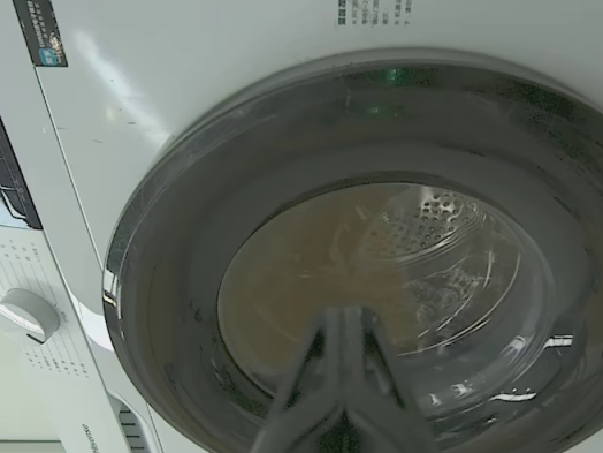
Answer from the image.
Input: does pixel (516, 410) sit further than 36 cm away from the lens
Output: Yep
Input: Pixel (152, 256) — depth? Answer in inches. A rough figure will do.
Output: Somewhere near 17 in.
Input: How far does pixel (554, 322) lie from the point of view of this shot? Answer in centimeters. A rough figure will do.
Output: 50 cm or so.
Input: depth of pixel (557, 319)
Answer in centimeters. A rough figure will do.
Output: That's 49 cm.
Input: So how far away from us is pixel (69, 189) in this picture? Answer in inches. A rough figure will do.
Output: Roughly 18 in.
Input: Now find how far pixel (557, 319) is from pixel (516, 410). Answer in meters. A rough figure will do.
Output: It comes to 0.12 m.
